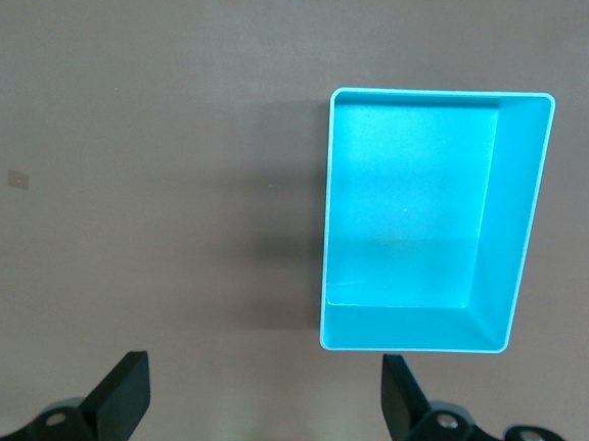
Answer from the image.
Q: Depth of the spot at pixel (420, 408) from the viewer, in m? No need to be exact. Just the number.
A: 0.11
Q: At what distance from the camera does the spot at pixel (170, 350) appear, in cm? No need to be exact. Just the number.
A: 63
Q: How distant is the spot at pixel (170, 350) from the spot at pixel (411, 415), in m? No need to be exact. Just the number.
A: 0.58
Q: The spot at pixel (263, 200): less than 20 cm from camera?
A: No.
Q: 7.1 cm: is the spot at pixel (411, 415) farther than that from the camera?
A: Yes.
